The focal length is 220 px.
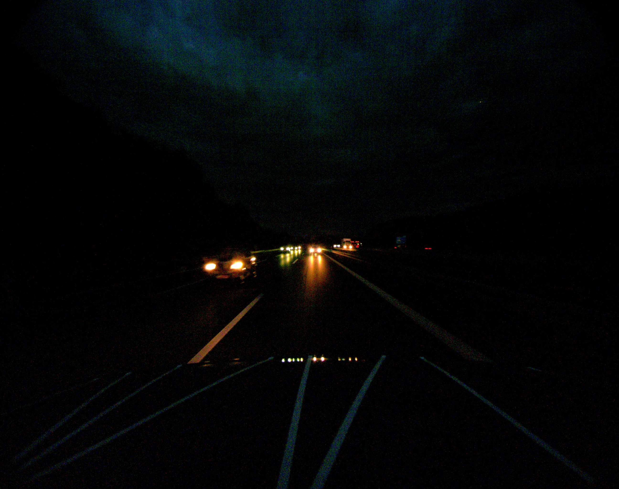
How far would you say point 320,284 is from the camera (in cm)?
915

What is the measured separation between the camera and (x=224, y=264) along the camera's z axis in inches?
350

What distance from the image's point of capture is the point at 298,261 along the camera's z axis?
69.6 feet

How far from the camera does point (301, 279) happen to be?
34.2 ft

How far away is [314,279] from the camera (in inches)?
412

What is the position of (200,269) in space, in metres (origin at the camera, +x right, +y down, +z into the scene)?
(-8.65, 1.74, 17.07)

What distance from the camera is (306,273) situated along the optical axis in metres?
12.6

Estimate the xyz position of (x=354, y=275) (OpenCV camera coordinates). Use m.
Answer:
(2.28, 1.48, 11.39)

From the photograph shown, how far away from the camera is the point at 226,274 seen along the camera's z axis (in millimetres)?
8524

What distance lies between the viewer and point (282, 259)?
82.7 ft

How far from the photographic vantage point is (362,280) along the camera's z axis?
979 cm

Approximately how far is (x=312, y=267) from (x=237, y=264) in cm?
777

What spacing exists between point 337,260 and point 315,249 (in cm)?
1811

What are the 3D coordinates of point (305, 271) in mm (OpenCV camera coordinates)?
(-320, 1515, 13679)
